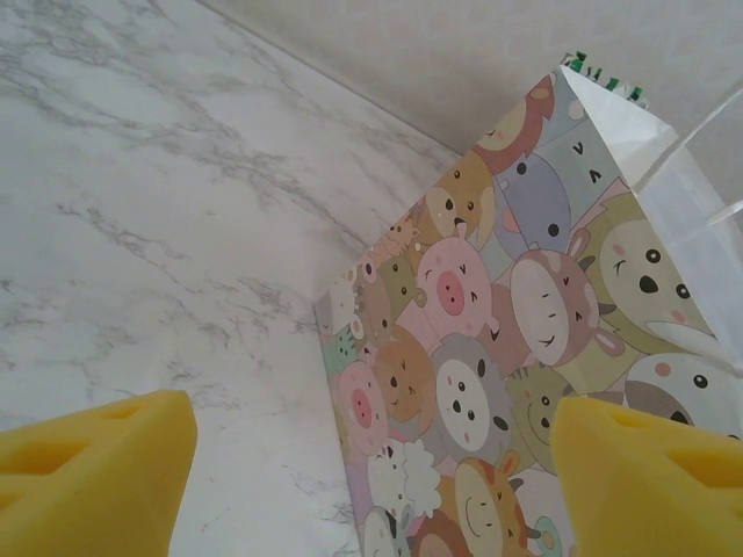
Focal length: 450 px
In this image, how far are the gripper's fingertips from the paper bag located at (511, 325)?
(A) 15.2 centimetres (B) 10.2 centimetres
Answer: (A) 15.2 centimetres
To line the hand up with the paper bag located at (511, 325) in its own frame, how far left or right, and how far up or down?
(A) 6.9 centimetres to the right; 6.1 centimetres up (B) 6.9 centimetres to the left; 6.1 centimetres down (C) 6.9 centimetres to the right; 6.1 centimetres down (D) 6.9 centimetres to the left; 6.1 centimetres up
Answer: (C) 6.9 centimetres to the right; 6.1 centimetres down
